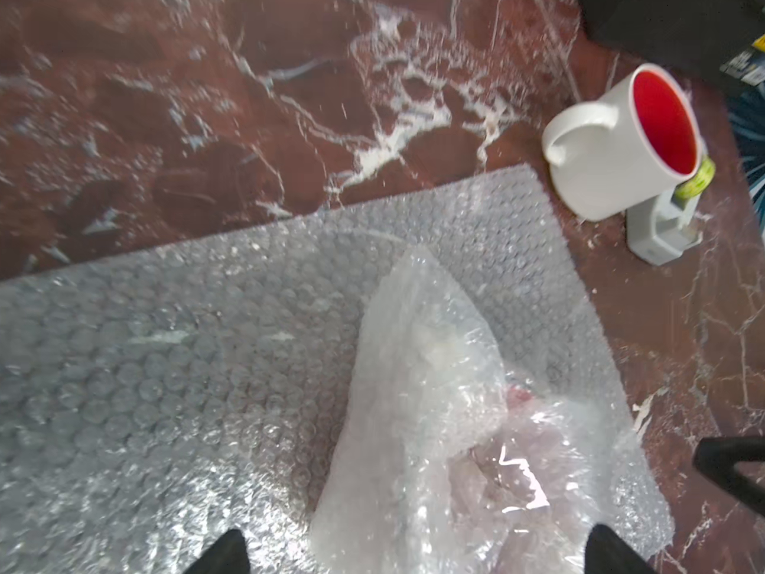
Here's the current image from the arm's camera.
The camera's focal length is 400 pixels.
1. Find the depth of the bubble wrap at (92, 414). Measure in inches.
About 6.7 in from the camera.
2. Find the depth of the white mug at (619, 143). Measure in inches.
About 11.2 in from the camera.
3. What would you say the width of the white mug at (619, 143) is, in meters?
I'd estimate 0.081 m.
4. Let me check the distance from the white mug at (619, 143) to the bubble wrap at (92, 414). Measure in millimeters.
approx 345 mm
